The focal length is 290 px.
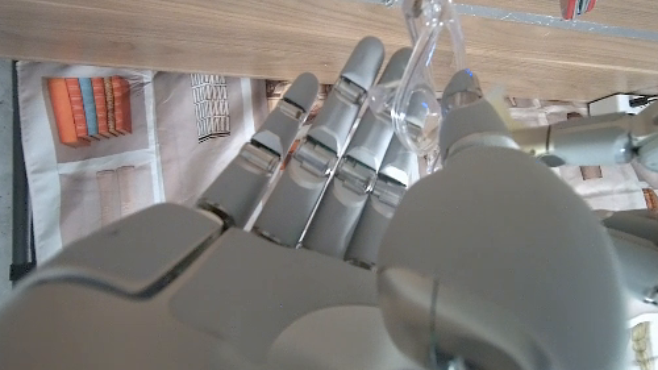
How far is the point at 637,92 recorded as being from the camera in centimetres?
65.0

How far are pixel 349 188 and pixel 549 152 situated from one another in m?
0.108

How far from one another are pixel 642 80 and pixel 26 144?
1218mm

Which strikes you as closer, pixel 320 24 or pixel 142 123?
pixel 320 24

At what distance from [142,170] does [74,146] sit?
12.1cm

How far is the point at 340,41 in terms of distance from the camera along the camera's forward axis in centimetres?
45.6

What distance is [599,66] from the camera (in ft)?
1.714

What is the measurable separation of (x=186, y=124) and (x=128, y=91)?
11.6 cm

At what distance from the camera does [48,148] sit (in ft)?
1.832

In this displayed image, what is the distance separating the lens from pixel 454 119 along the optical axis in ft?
0.298

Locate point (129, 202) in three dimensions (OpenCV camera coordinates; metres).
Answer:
(-0.363, 0.028, 0.570)

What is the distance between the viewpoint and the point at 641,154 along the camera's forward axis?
114mm

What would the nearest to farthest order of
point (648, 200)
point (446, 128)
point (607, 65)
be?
1. point (446, 128)
2. point (607, 65)
3. point (648, 200)

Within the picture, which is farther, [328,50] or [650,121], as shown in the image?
[328,50]

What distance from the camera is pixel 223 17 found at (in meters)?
0.403

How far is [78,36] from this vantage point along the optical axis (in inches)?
17.81

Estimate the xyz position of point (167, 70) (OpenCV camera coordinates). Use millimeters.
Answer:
(-291, -194, 555)

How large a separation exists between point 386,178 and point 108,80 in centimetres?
65.0

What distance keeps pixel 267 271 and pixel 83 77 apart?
27.17 inches

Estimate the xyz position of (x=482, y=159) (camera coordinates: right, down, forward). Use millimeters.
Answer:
(31, -5, 56)

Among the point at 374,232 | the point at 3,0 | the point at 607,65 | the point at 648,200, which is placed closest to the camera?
the point at 374,232

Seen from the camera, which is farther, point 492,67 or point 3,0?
point 492,67

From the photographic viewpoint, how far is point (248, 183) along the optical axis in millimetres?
103
